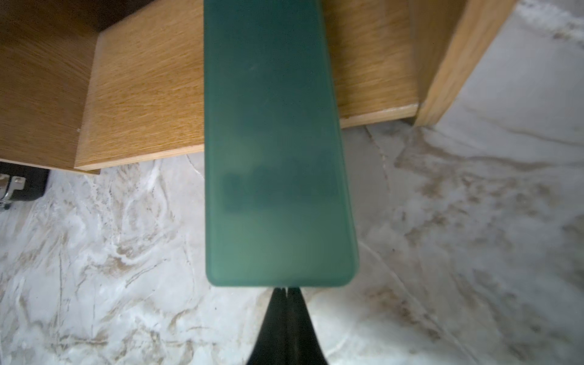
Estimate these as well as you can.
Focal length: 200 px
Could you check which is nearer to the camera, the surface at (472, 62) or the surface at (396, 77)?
The surface at (472, 62)
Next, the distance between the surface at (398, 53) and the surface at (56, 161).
297 millimeters
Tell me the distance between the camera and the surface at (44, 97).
192 millimeters
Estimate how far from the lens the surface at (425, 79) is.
85 millimeters
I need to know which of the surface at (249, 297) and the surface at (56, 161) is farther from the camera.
The surface at (56, 161)
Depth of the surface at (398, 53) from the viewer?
102 millimeters
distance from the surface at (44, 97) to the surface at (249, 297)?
256 millimeters
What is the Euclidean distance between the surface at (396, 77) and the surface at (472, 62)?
38 millimeters
